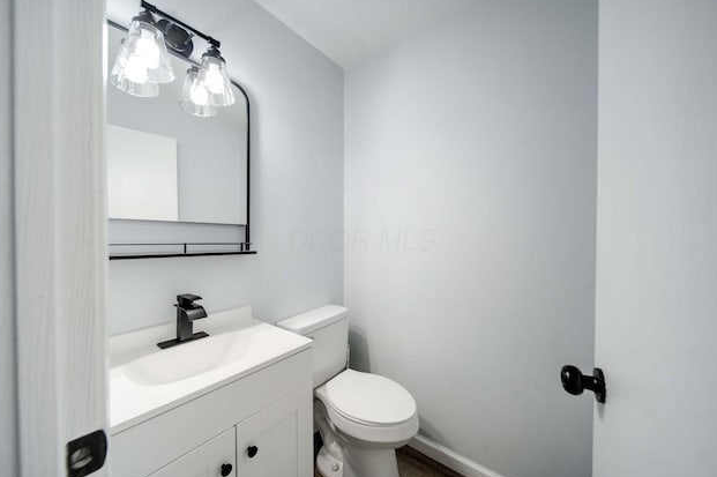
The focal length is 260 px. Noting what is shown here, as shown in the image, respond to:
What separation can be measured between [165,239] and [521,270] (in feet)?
4.98

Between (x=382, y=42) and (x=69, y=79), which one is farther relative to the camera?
(x=382, y=42)

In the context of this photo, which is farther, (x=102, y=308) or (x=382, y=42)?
(x=382, y=42)

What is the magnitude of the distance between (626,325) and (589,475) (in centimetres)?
102

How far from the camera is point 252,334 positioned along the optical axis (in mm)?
1114

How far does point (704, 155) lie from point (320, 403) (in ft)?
5.33

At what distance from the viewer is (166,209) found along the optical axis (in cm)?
101

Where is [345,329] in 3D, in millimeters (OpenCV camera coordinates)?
(-73, 546, 1535)

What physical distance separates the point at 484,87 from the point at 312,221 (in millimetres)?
1155

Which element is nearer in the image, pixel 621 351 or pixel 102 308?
pixel 102 308

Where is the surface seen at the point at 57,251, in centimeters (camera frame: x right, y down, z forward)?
(-32, 1, 28)

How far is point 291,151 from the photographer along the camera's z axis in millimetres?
1453

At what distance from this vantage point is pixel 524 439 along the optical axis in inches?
45.8

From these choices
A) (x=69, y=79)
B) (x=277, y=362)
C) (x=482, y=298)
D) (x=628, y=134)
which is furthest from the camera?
(x=482, y=298)

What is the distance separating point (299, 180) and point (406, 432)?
1336 mm

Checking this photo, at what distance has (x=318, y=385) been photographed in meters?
1.35

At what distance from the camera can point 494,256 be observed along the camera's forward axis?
48.6 inches

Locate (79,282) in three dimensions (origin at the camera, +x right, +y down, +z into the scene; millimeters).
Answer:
(-311, 49, 290)

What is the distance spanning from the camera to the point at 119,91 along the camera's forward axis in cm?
90

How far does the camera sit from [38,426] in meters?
0.26

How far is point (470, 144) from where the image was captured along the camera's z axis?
1.29m

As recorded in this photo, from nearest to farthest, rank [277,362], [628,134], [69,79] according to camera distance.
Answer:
[69,79], [628,134], [277,362]

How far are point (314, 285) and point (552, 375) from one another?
1253 millimetres
